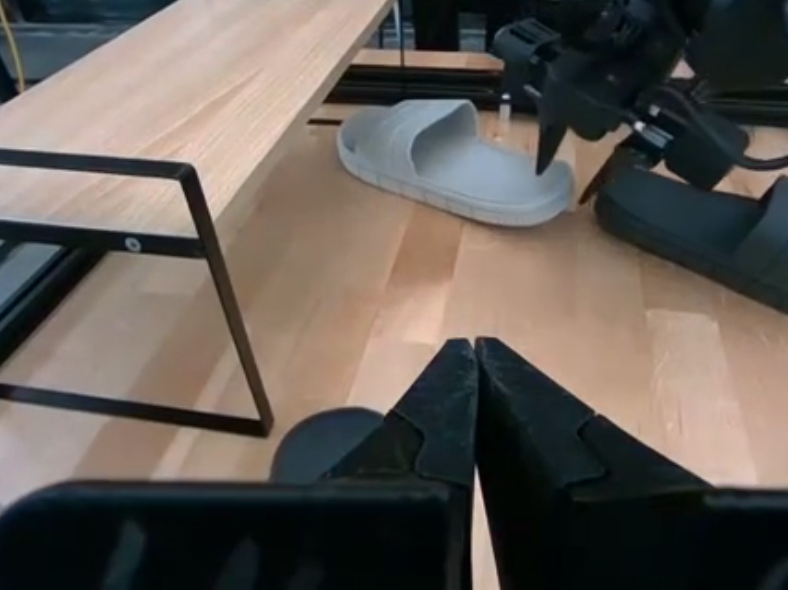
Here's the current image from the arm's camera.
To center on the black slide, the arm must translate right.
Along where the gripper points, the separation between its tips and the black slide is 0.283 metres.
